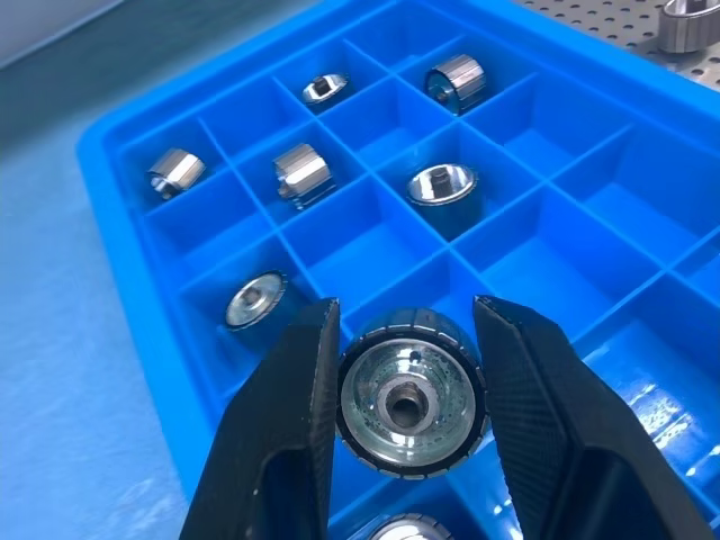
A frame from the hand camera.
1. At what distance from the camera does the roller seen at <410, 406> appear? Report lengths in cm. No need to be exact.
Around 10 centimetres.
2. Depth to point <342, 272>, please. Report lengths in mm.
Around 215 millimetres.
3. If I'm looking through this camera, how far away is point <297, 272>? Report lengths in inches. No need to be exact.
Around 8 inches.
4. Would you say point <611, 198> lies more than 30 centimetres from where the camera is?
No.
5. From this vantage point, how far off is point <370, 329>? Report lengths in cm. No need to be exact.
Around 10 centimetres.
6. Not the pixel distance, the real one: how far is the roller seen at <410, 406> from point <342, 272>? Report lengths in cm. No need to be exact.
Around 12 centimetres.
